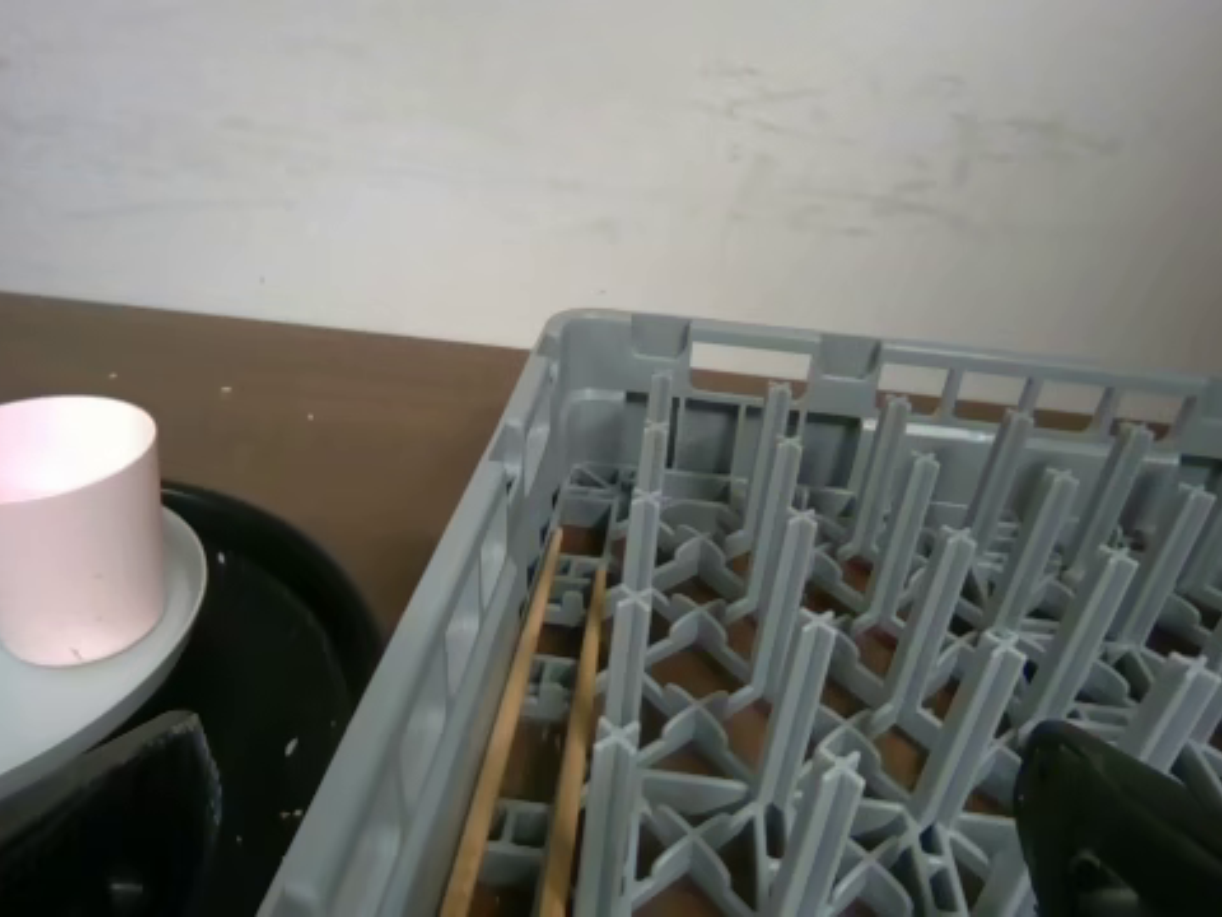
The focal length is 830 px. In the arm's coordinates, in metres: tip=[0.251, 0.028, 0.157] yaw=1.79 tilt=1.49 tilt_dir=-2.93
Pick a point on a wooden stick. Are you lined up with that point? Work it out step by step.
Wooden stick: at (472, 841)
Spot straight below the gripper: below the picture
Error right in the picture ≈ -0.032 m
Error up in the picture ≈ 0.093 m
Picture right, in the arm's axes = (cos(yaw), sin(yaw)) = (cos(1.79), sin(1.79)) = (-0.217, 0.976)
Picture up, in the arm's axes = (-sin(yaw), cos(yaw)) = (-0.976, -0.217)
Move = error right × picture right + error up × picture up = -0.032 × (-0.217, 0.976) + 0.093 × (-0.976, -0.217) = (-0.084, -0.051) m
New position = tip + move = (0.251, 0.028) + (-0.084, -0.051) = (0.167, -0.023) m
Distance to move = √((-0.084)² + (-0.051)²) = 0.098 m
Lined up (within 0.02 m)? 0.098 ≥ 0.02, so no
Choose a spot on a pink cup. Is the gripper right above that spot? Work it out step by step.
Pink cup: at (82, 536)
Spot straight below the gripper: below the picture
Error right in the picture ≈ -0.175 m
Error up in the picture ≈ 0.165 m
Picture right, in the arm's axes = (cos(yaw), sin(yaw)) = (cos(1.79), sin(1.79)) = (-0.217, 0.976)
Picture up, in the arm's axes = (-sin(yaw), cos(yaw)) = (-0.976, -0.217)
Move = error right × picture right + error up × picture up = -0.175 × (-0.217, 0.976) + 0.165 × (-0.976, -0.217) = (-0.123, -0.207) m
New position = tip + move = (0.251, 0.028) + (-0.123, -0.207) = (0.128, -0.179) m
Distance to move = √((-0.123)² + (-0.207)²) = 0.241 m
Lined up (within 0.02 m)? 0.241 ≥ 0.02, so no
